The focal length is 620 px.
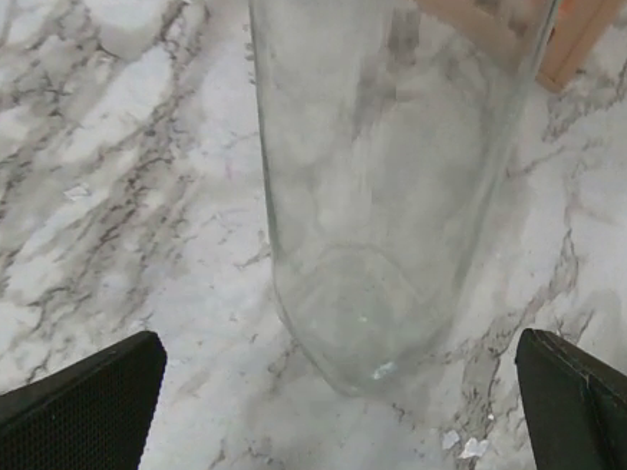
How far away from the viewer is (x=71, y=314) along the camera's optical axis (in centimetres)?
25.8

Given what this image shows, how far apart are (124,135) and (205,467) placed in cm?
15.3

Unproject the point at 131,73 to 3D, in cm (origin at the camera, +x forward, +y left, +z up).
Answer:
(31.0, 8.6, 7.7)

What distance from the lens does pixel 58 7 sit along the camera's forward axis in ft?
1.06

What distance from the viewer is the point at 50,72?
306mm

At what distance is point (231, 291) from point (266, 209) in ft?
0.14

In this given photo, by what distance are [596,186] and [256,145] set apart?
17.1 cm

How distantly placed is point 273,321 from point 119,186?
0.301 ft

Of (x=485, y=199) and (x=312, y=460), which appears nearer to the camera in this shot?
(x=312, y=460)

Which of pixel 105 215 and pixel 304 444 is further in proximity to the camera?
pixel 105 215

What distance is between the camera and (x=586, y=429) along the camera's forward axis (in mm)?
100

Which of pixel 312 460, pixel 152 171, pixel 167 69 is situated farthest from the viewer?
pixel 167 69

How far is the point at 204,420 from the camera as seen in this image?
24.3cm

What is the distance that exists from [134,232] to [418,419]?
144 millimetres

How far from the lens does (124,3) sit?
327 mm

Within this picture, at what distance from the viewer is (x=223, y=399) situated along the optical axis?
247 mm

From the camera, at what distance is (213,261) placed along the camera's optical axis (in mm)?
272

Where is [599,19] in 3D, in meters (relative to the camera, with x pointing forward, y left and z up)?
(0.289, -0.136, 0.103)

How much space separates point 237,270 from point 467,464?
0.13 m

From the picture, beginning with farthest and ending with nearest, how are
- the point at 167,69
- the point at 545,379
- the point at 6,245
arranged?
1. the point at 167,69
2. the point at 6,245
3. the point at 545,379

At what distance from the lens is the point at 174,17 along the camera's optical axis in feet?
1.07

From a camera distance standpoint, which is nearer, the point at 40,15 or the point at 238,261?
the point at 238,261

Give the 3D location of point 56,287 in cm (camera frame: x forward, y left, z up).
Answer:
(26.2, 10.4, -2.2)
